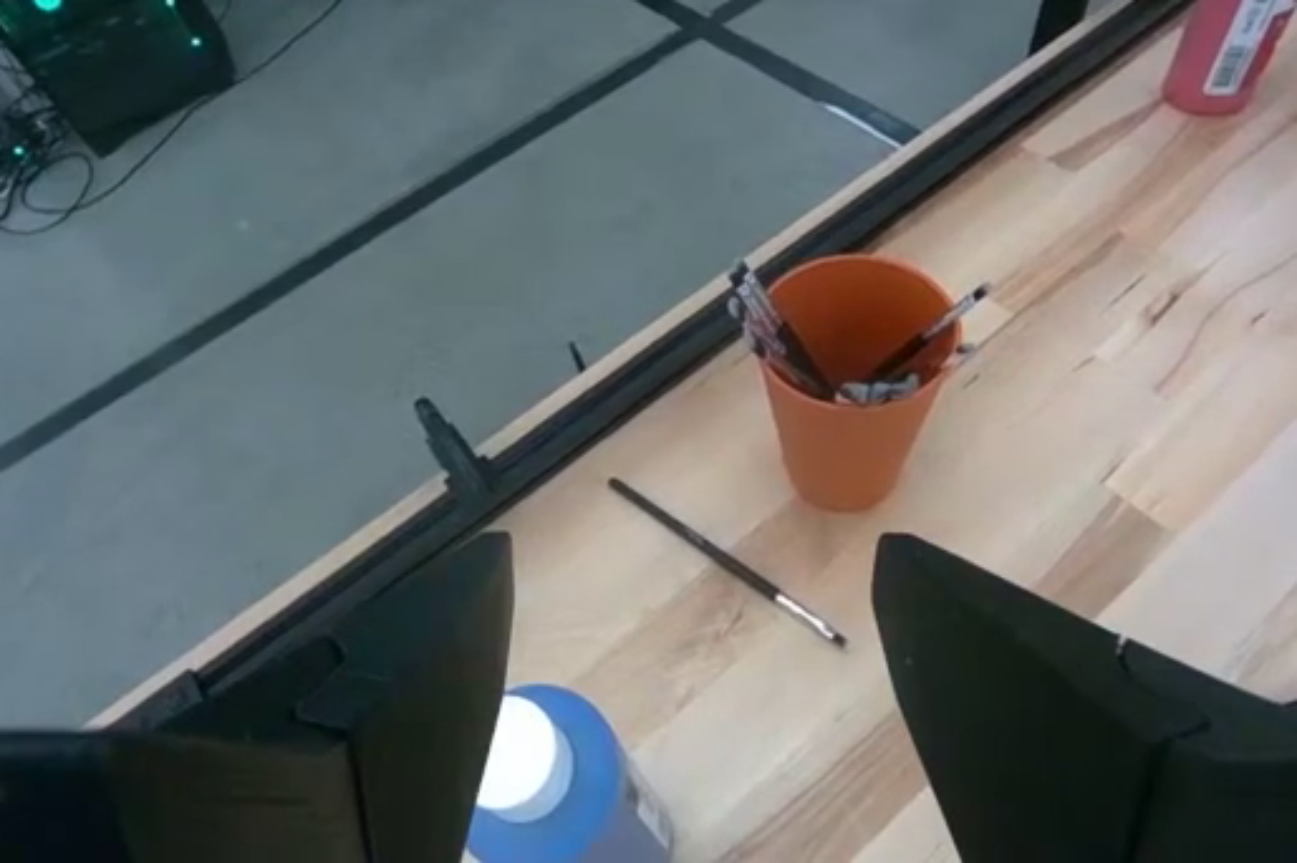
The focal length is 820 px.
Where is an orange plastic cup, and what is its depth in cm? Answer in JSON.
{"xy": [859, 304], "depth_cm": 36.0}
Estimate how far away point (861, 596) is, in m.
0.38
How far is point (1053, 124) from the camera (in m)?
0.53
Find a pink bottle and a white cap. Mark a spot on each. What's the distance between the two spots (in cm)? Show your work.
Pink bottle: pixel (1217, 79), depth ≈ 49.3 cm
White cap: pixel (526, 763), depth ≈ 19.8 cm
Difference across the image ≈ 48.0 cm
Depth difference = 49.3 - 19.8 = 29.5 cm
Total distance = sqrt(difference across the image^2 + depth difference^2) = sqrt(48.0^2 + 29.5^2) = 56.3 cm
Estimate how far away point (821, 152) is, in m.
1.86
